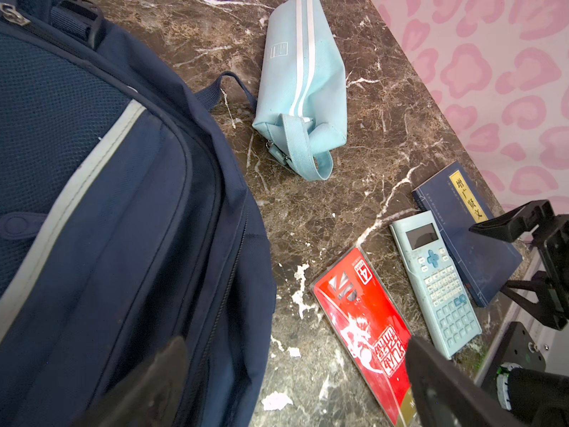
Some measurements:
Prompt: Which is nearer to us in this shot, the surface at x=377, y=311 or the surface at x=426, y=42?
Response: the surface at x=377, y=311

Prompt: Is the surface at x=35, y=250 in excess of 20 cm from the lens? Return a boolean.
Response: false

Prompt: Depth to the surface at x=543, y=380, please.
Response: 26.0 cm

